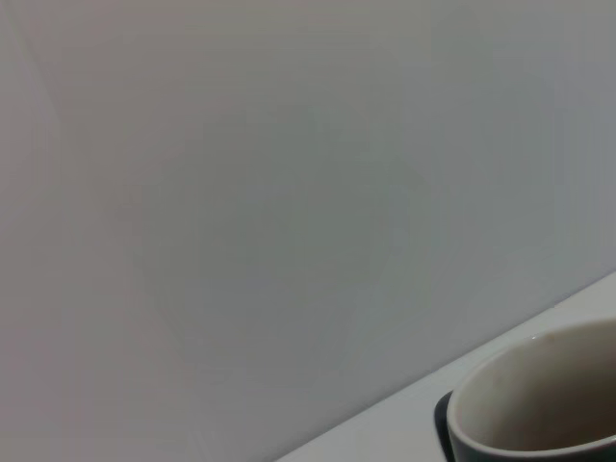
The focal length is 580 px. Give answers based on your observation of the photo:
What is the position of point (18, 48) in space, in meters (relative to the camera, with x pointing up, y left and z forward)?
(0.126, 0.193, 0.404)

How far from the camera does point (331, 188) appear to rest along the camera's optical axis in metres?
0.45

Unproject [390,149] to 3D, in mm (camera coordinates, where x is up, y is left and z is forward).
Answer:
(65, -69, 456)

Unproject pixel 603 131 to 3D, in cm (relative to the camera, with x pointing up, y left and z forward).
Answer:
(8.6, -25.3, 49.6)

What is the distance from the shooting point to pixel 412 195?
1.528 ft

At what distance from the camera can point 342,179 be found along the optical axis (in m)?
0.45

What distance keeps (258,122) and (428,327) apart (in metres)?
0.21

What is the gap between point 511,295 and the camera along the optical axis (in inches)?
19.17

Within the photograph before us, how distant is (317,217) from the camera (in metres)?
0.45

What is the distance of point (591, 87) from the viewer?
0.50 metres

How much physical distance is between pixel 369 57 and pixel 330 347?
225 millimetres

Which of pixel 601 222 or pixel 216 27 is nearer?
pixel 216 27

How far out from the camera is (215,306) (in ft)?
1.44

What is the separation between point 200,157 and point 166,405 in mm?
186

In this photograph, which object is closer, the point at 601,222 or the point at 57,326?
the point at 57,326

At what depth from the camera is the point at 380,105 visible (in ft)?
1.48

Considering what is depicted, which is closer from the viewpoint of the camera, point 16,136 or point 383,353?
point 16,136

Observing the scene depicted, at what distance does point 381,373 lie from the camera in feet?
1.54

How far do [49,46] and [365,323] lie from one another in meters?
0.30

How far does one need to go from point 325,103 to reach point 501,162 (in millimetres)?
160

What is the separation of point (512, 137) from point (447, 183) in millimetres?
72
